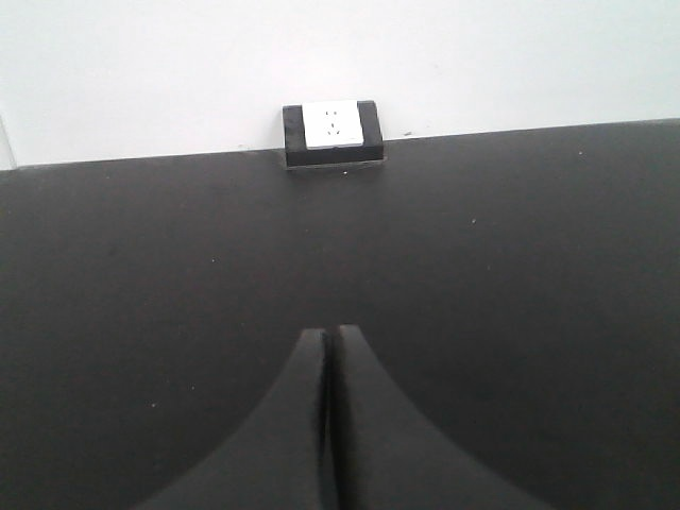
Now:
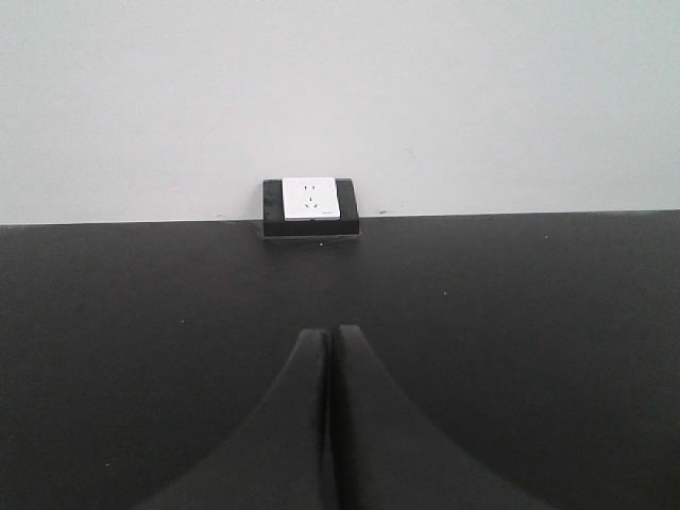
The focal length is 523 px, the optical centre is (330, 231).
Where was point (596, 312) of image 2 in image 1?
[629, 237]
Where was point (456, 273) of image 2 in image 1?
[484, 199]
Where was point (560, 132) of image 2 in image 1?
[600, 36]
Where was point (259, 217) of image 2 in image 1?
[281, 145]
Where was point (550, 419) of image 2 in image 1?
[576, 352]
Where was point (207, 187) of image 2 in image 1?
[226, 117]
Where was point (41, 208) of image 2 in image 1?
[65, 147]
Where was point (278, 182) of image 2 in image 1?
[298, 108]
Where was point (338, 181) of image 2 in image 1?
[360, 103]
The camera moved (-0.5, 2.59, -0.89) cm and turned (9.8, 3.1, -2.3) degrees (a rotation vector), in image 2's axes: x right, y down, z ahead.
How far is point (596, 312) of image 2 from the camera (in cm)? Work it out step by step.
Same point in image 1: (629, 237)
Lens distortion: small
Without the rotation = (629, 237) rotated by (-9.8, -3.1, 2.3) degrees = (595, 337)
Shift in y = 337 − 312 = 25 px
Pixels from centre = 337 − 231 = 106 px
Depth = (focal length × move down − pixels from centre × move ahead) ÷ shift = (523 × 2.59 − 106 × (-0.89)) ÷ 25 = (1354.57 − (-94.34)) ÷ 25 = 1448.91 ÷ 25 = 58.0 cm
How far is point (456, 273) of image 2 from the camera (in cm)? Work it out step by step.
Same point in image 1: (484, 199)
Lens distortion: small
Without the rotation = (484, 199) rotated by (-9.8, -3.1, 2.3) degrees = (454, 294)
Shift in y = 294 − 273 = 21 px
Pixels from centre = 294 − 231 = 63 px
Depth = (focal length × move down − pixels from centre × move ahead) ÷ shift = (523 × 2.59 − 63 × (-0.89)) ÷ 21 = (1354.57 − (-56.07)) ÷ 21 = 1410.64 ÷ 21 = 67.2 cm
